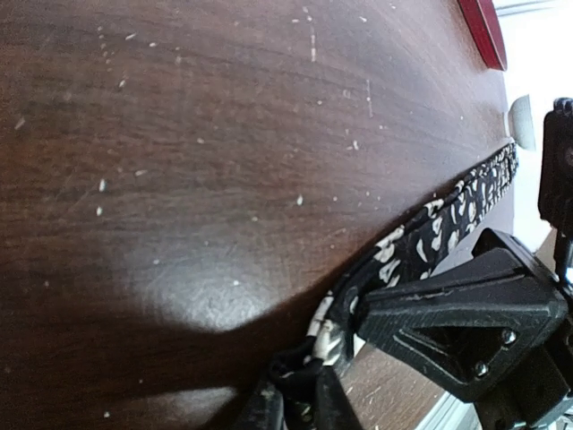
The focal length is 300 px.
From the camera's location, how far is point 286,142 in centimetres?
9.5

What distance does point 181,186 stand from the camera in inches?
2.83

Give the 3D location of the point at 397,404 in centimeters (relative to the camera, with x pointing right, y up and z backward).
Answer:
(6.8, -12.1, -16.9)

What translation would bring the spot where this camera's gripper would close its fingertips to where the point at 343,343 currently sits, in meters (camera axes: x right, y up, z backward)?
(0.017, 0.007, -0.013)

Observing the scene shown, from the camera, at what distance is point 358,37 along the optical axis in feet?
0.397

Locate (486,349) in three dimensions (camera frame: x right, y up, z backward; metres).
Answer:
(0.082, -0.054, -0.103)

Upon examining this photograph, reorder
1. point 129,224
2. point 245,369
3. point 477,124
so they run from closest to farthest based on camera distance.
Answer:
point 129,224
point 245,369
point 477,124

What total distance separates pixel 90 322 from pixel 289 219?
0.217 feet

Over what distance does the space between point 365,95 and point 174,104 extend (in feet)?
0.290

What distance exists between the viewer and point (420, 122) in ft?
0.546

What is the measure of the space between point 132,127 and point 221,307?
53 mm

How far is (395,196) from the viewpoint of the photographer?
145mm

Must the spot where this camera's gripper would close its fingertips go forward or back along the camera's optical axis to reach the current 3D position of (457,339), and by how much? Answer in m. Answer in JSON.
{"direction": "forward", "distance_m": 0.027}

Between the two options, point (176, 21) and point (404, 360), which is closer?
point (176, 21)

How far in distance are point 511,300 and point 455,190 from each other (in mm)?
115

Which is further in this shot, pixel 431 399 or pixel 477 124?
pixel 477 124

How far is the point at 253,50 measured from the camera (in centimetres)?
8.4

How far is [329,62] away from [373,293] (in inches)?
3.67

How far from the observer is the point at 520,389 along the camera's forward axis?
0.096 meters

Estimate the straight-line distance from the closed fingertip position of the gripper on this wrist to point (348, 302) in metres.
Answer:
0.034

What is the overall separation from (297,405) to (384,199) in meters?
0.097

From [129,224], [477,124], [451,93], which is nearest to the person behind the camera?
[129,224]

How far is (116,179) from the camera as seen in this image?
6.0 cm

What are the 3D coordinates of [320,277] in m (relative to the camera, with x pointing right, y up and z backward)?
(0.010, -0.020, -0.109)

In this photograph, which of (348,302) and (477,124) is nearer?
(348,302)

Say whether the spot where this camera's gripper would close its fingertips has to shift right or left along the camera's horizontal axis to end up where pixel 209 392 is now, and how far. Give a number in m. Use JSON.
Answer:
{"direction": "left", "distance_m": 0.027}

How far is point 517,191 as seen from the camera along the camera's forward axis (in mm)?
576
